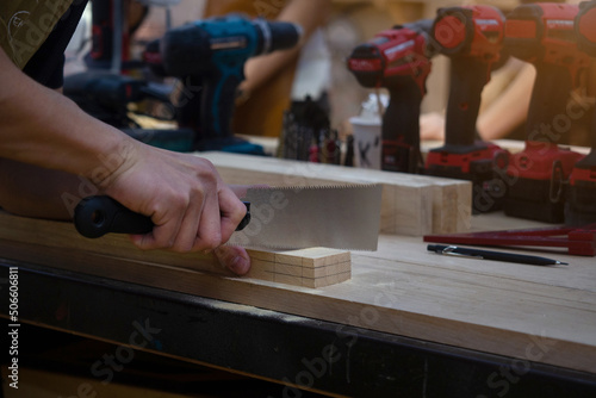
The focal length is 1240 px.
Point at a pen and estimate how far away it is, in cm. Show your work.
Pixel: (494, 255)
Endpoints: (427, 247), (566, 265)
Apparent span = sqrt((566 - 427)**2 + (265 - 247)**2) = 140 px
Real span ~ 13.6 cm
Depth = focal length * real span / apparent span = 1240 * 13.6 / 140 = 120.5 cm
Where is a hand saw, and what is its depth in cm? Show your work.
Pixel: (267, 218)
Endpoints: (74, 218), (379, 216)
Apparent span = sqrt((379 - 74)**2 + (218 - 216)**2) = 305 px
Real span ~ 27.4 cm
Depth = focal length * real span / apparent span = 1240 * 27.4 / 305 = 111.4 cm
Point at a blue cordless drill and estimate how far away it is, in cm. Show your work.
Pixel: (217, 70)
Endpoints: (194, 148), (243, 18)
Apparent span = sqrt((243 - 194)**2 + (148 - 18)**2) = 139 px
Real span ~ 20.7 cm
Depth = focal length * real span / apparent span = 1240 * 20.7 / 139 = 184.7 cm
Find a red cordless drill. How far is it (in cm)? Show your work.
Pixel: (464, 99)
Endpoints: (466, 6), (476, 211)
Apparent span = sqrt((476 - 466)**2 + (211 - 6)**2) = 205 px
Real span ~ 24.1 cm
Depth = focal length * real span / apparent span = 1240 * 24.1 / 205 = 145.8 cm
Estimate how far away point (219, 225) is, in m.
1.032
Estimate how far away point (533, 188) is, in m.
1.387
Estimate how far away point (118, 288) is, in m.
1.147
